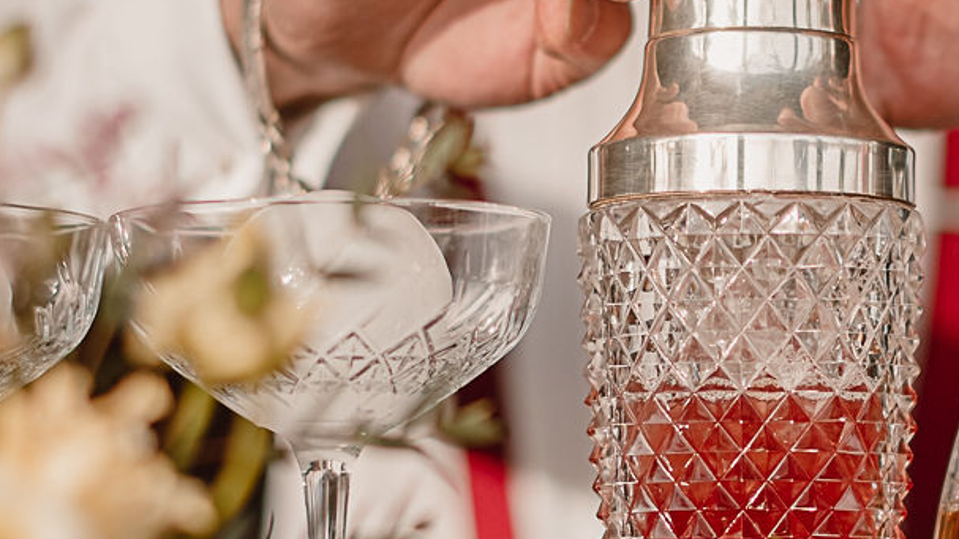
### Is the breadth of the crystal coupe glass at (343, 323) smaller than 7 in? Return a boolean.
true

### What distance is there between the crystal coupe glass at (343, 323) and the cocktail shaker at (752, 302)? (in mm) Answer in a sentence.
Taking depth into account, the crystal coupe glass at (343, 323) and the cocktail shaker at (752, 302) are 147 mm apart.

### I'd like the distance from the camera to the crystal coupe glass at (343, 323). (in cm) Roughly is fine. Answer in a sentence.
The crystal coupe glass at (343, 323) is at a depth of 78 cm.

